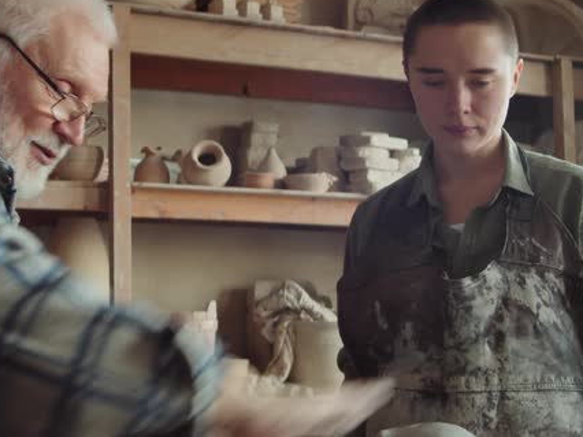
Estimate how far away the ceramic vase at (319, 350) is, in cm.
310.4
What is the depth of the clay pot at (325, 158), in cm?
324.2
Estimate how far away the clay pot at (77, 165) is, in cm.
290.6
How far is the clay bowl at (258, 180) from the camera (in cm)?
309.0
